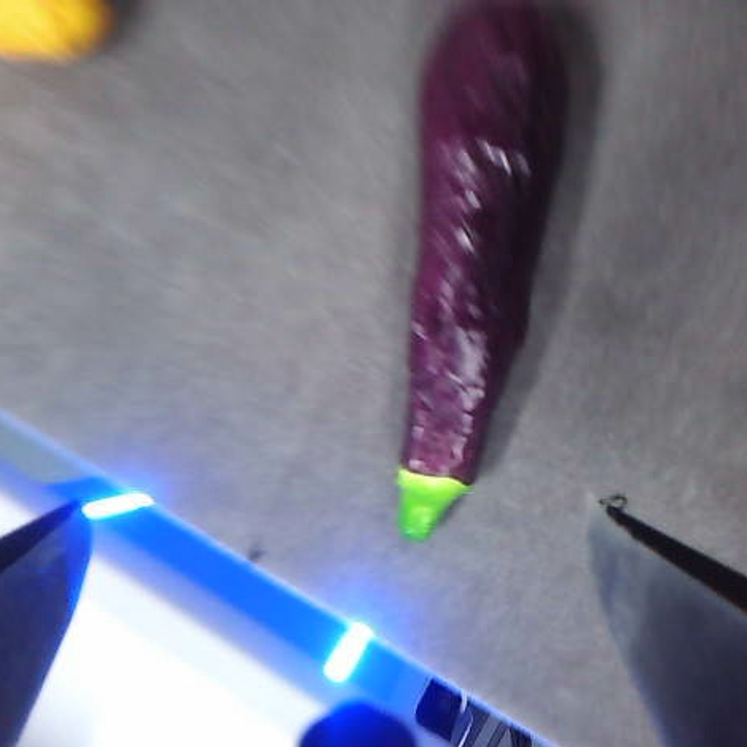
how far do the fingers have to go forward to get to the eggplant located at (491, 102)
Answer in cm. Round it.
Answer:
Close to 10 centimeters.
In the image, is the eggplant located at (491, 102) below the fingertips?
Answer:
No.
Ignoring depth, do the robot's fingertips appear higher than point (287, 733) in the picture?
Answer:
Yes.
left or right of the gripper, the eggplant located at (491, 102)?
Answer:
Right, I think.
